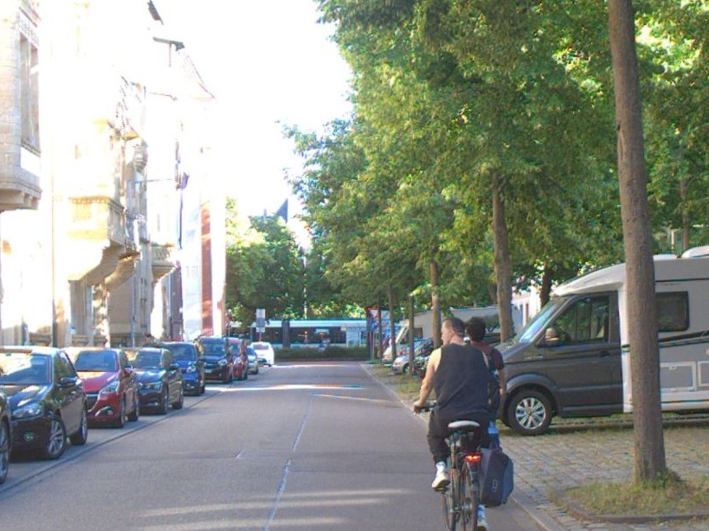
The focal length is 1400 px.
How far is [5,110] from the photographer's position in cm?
2798

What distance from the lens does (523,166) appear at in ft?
77.2

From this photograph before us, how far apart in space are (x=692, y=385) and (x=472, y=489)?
12412 mm

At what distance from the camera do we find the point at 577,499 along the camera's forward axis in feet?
42.7

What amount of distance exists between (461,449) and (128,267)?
35.7m

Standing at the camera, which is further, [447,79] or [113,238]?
[113,238]

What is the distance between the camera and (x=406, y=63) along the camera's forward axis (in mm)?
24400

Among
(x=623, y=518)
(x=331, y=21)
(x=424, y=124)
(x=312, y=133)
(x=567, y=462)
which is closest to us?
(x=623, y=518)

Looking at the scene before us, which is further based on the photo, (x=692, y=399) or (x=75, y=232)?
(x=75, y=232)

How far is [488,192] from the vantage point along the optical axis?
2793 centimetres

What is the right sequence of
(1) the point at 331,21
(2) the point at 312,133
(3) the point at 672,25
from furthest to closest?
(2) the point at 312,133, (3) the point at 672,25, (1) the point at 331,21

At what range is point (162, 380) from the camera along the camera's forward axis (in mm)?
31504

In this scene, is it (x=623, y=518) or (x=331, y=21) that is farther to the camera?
(x=331, y=21)

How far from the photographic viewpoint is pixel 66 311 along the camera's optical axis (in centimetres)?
3858

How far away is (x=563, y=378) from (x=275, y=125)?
17.4 metres

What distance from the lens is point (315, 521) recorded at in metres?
12.3

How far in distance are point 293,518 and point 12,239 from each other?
2264 centimetres

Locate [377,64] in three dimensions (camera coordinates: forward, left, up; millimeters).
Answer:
(25429, -407, 3445)

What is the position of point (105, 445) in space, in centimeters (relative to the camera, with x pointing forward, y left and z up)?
(2165, 388, -267)

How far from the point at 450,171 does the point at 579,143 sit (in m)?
3.17

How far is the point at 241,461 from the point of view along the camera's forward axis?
1779 cm

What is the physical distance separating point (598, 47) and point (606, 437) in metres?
6.48

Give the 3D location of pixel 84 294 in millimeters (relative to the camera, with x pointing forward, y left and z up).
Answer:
(41823, 8068, -825)
